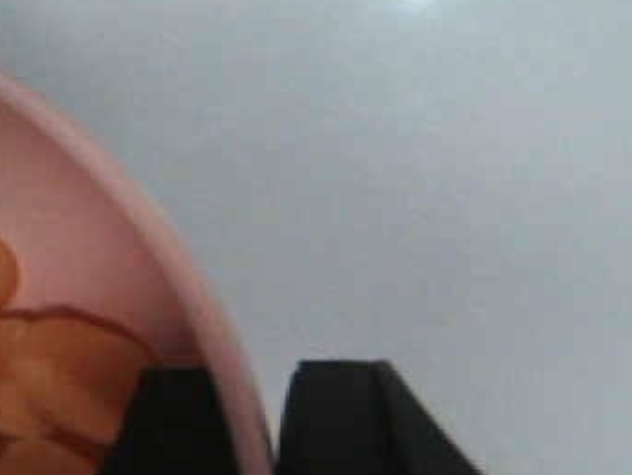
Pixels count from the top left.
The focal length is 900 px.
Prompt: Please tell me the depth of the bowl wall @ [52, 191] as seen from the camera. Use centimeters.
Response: 13.7

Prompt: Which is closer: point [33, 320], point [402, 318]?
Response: point [33, 320]

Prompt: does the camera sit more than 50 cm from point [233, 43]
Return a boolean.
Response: false

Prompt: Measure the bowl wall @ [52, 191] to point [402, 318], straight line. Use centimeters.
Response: 16.0

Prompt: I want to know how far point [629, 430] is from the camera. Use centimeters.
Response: 26.4

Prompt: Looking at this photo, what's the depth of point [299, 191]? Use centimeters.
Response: 29.8

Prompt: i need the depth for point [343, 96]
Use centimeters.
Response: 30.6

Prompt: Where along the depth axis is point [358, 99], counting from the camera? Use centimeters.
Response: 30.4

